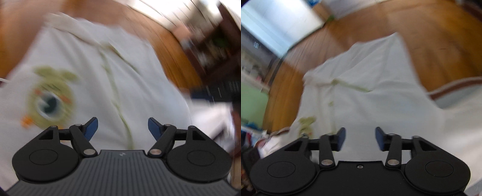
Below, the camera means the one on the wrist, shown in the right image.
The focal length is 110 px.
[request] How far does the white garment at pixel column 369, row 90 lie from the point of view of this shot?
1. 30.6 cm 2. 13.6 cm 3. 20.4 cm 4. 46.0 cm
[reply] 1.
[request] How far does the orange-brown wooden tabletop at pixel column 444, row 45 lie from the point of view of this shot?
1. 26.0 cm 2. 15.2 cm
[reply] 1.
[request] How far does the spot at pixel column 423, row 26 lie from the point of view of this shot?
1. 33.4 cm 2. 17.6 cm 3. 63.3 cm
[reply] 1.
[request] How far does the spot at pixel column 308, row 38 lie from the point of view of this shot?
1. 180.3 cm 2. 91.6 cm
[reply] 2.
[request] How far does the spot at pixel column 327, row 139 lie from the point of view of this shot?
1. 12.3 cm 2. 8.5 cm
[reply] 2.
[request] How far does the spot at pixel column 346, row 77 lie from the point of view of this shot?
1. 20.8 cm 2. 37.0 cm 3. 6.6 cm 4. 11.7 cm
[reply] 2.
